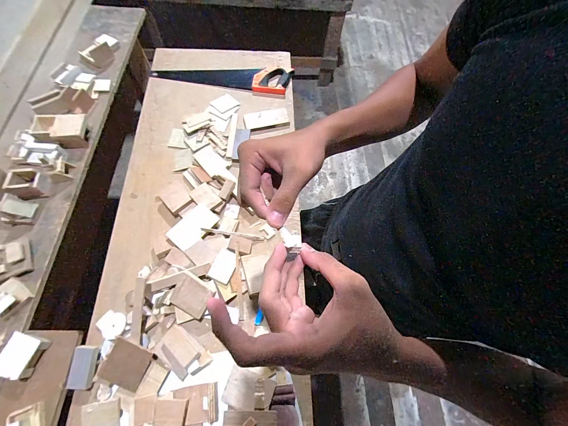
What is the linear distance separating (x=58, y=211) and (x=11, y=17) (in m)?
0.59

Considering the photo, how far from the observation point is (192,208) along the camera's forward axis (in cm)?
71.1

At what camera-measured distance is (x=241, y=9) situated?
1474mm

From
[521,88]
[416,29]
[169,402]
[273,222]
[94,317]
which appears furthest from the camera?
[416,29]

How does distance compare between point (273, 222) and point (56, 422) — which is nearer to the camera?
point (273, 222)

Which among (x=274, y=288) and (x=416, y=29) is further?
(x=416, y=29)

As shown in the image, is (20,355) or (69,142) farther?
(69,142)

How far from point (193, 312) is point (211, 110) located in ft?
2.11

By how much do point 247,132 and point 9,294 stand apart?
2.387 feet

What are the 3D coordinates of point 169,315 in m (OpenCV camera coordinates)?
(-0.280, 0.252, 0.624)

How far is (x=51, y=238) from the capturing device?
0.66 m

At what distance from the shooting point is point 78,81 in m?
0.84

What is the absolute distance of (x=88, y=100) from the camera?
81.2 cm

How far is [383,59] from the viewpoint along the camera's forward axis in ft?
6.71

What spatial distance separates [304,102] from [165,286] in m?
1.66

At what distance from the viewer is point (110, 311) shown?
24.49 inches

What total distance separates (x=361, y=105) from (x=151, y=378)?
67.9 centimetres

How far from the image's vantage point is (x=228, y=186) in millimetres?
729

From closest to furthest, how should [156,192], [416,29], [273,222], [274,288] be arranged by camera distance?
[274,288]
[273,222]
[156,192]
[416,29]

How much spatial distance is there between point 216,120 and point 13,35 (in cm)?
60.6

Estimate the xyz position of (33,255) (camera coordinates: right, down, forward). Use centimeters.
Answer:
(-62.4, 10.7, 63.3)

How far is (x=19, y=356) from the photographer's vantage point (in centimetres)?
53.4

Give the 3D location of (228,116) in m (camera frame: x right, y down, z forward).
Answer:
(-0.191, -0.331, 0.873)
